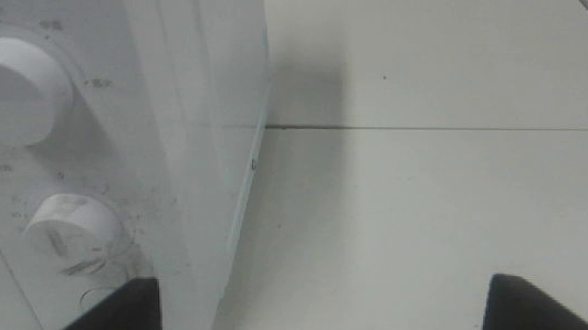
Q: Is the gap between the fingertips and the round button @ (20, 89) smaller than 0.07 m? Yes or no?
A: no
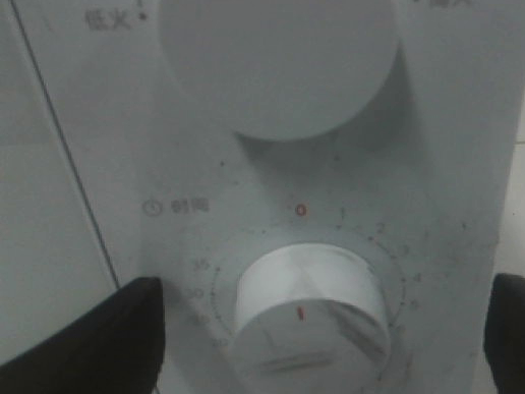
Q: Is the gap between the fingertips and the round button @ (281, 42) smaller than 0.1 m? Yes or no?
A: yes
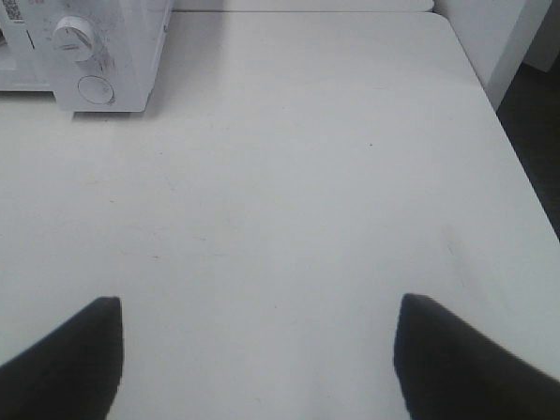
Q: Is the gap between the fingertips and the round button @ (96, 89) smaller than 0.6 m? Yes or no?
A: yes
